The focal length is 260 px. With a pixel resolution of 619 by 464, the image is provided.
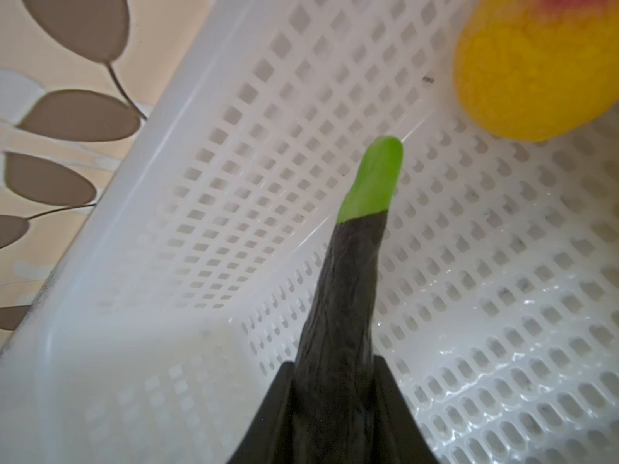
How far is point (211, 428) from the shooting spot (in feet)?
0.574

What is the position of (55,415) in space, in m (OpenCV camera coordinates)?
(-0.127, 0.087, 0.146)

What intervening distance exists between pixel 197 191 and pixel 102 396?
123mm

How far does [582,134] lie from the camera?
107 millimetres

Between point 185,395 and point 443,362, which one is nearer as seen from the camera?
point 443,362

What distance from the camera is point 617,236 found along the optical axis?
0.331 feet

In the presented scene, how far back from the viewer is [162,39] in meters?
0.281

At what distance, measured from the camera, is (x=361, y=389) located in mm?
67

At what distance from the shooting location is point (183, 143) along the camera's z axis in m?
0.106

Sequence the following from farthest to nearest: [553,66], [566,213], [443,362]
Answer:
1. [443,362]
2. [566,213]
3. [553,66]

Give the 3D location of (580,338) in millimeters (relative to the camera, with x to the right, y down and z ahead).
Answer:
(123, 45, 108)

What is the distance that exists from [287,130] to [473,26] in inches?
3.28

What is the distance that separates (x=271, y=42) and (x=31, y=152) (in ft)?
1.229

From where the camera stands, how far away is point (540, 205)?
4.56 inches

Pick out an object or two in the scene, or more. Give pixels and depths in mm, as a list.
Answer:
- peach (553, 64): 76 mm

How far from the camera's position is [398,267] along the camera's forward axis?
150 mm

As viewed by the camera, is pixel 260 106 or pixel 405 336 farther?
pixel 405 336

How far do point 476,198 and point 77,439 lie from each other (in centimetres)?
23.4
